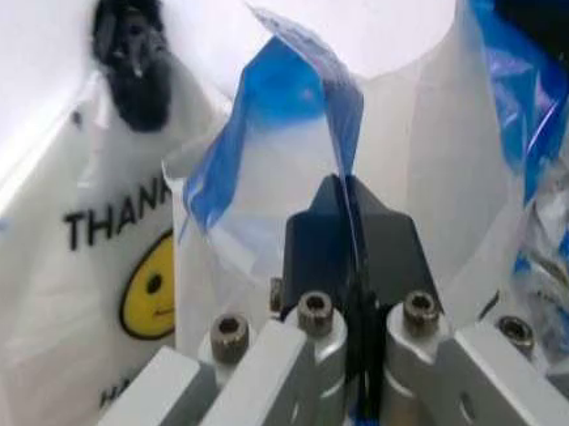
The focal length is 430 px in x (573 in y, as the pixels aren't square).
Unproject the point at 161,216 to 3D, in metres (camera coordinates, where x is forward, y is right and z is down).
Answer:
(0.403, -0.114, 0.002)

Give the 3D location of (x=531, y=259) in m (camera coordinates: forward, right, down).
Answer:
(0.880, 0.530, 0.074)

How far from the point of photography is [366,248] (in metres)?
0.108

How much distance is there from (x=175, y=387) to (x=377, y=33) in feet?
1.687

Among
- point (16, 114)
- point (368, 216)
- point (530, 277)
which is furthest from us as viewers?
point (530, 277)

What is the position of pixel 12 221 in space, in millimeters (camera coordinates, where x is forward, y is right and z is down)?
(333, -207, 5)

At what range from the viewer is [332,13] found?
0.478m

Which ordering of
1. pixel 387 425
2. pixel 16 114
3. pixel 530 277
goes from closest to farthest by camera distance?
pixel 387 425 → pixel 16 114 → pixel 530 277

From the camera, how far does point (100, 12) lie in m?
0.332

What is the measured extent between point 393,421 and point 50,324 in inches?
14.15

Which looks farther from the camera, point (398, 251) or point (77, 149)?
point (77, 149)

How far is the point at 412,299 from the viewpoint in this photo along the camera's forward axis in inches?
3.57

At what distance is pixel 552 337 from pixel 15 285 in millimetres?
958

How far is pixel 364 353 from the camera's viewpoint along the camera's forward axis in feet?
0.320

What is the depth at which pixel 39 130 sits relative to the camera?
1.103 feet

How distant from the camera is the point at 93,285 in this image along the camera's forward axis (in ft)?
1.251

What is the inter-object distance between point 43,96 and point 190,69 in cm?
12.0

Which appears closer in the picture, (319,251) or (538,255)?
(319,251)

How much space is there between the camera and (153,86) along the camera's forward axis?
1.152 ft

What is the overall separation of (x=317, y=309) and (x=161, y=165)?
1.039 ft

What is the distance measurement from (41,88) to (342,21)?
314 mm

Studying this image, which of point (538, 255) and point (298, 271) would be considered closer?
point (298, 271)

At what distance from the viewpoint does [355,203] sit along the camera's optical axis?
0.125 metres
